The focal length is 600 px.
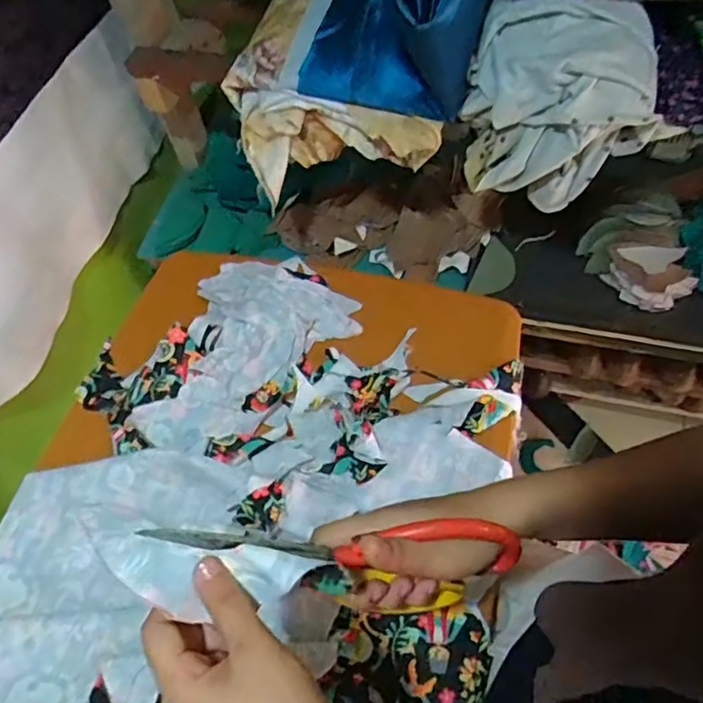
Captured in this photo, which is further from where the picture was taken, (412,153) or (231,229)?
(231,229)

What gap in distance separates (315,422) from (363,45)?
0.413 metres

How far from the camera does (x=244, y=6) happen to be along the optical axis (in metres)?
0.871

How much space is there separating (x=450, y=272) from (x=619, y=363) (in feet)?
1.099

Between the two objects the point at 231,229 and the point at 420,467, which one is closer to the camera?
the point at 420,467

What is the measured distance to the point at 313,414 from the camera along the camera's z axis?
0.646 m

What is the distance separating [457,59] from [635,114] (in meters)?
0.182

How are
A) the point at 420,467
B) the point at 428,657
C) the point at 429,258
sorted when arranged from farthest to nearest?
1. the point at 429,258
2. the point at 420,467
3. the point at 428,657

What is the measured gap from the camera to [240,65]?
65.9cm

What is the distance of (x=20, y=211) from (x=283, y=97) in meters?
0.388

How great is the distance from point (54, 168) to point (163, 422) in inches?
16.45

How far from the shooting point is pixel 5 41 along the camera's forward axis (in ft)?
2.324

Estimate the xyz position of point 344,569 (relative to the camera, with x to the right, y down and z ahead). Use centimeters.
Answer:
(-0.4, 11.9, 33.2)

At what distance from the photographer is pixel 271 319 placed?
701 millimetres

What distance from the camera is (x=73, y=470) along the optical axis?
620 mm

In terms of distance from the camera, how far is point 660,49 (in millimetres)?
608

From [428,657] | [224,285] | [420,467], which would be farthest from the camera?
[224,285]

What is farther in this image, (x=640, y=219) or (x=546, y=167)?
(x=640, y=219)

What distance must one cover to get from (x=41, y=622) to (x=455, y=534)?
434mm

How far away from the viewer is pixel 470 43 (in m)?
0.599

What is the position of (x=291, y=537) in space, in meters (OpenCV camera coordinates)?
(-0.056, 0.172, 0.565)

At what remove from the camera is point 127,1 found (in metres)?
0.804

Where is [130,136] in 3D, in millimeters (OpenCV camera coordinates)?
(-347, -338, 937)
